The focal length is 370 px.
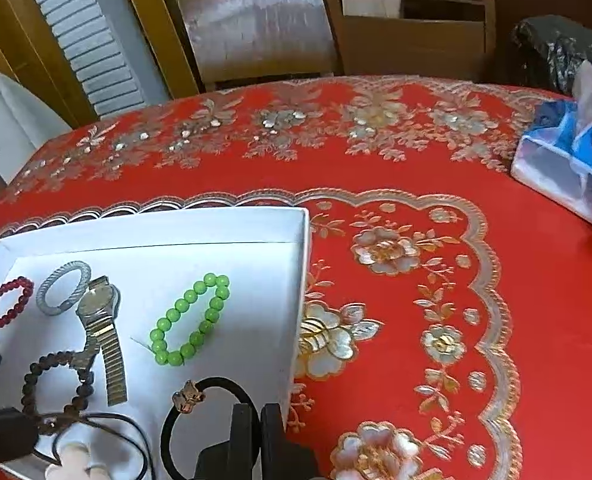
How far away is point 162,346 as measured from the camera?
22.2cm

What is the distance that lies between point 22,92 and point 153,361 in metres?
0.849

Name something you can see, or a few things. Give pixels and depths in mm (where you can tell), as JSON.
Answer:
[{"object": "thin dark cord", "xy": [124, 455]}, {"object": "black hair tie", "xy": [209, 429]}, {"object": "white tray", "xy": [304, 258]}, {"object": "pale three-lobed charm", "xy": [74, 471], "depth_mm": 130}]

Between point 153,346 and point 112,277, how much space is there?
0.297ft

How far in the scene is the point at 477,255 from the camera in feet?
0.824

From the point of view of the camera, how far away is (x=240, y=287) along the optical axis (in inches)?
9.96

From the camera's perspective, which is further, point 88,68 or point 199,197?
point 88,68

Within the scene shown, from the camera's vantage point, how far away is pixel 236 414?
0.101 m

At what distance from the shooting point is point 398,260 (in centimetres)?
25.5

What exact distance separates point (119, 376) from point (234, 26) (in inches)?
33.45

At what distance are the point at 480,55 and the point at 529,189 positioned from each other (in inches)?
23.59

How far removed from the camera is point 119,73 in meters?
0.929

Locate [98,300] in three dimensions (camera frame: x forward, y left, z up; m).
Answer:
(0.245, 0.148, -0.041)

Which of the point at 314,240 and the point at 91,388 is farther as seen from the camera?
the point at 314,240

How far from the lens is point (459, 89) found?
1.442 ft

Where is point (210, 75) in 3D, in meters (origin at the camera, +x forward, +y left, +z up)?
(0.885, 0.206, 0.446)

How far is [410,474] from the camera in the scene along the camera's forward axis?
0.519 feet

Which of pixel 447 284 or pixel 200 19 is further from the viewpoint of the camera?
pixel 200 19
